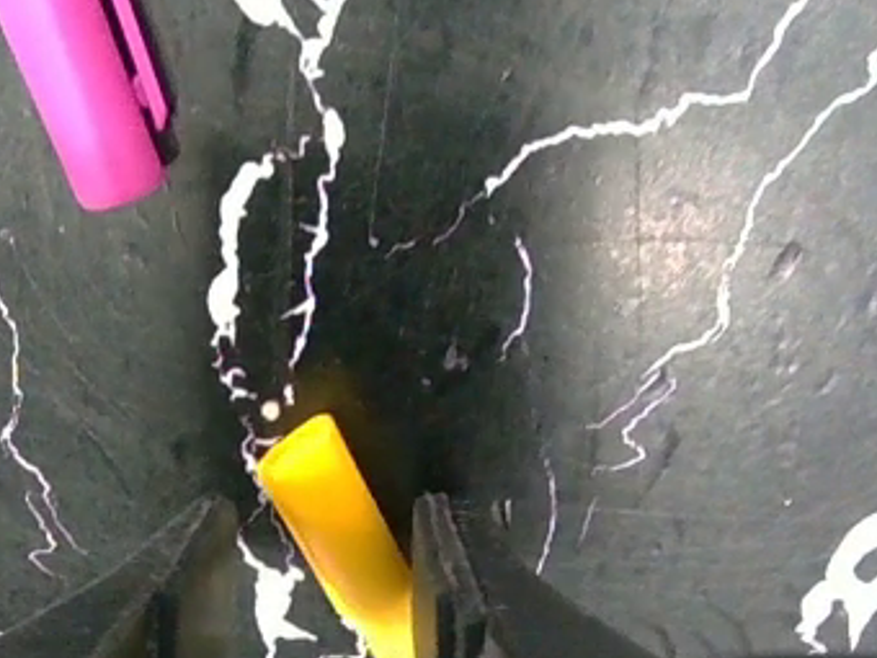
Question: A speaker who always confuses left and right asks for 'the left one' of the pink cap at (47,14) and the yellow cap at (346,545) in this picture. Which do they actually want, the pink cap at (47,14) or the yellow cap at (346,545)? Answer in JSON.
Answer: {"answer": "the yellow cap"}

Question: Turn this picture upside down. Is the yellow cap at (346,545) then on the left or right of the pink cap at (47,14)? Answer in JSON.
Answer: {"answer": "left"}

